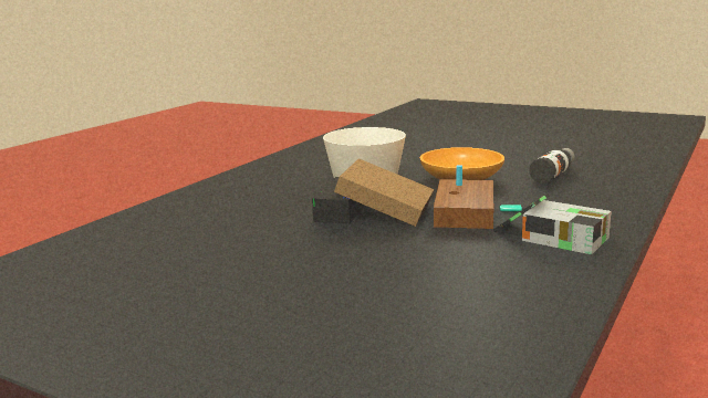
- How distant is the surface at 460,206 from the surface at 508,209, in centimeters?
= 10.2
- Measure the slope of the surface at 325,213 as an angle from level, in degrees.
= 90
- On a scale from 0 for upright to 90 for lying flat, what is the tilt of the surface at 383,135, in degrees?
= 12
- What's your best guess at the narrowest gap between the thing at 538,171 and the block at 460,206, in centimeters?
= 12.1
